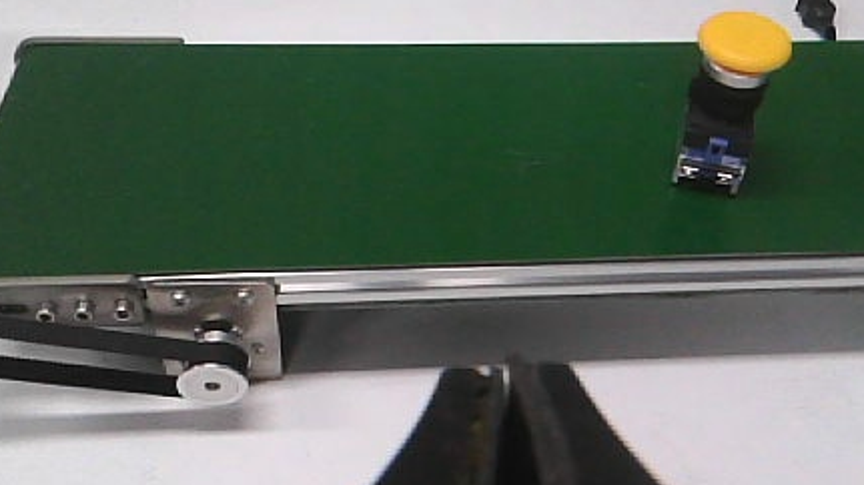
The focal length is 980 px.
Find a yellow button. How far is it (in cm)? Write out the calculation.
Pixel: (746, 43)
Edges: (700, 44), (790, 44)
Apparent size = 790 − 700 = 90 px
True size ≈ 3.7 cm
Depth = focal length × true size ÷ apparent size = 980 × 3.7 ÷ 90 = 40.3 cm
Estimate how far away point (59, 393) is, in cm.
42.5
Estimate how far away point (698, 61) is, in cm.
50.5
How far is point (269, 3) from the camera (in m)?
0.632
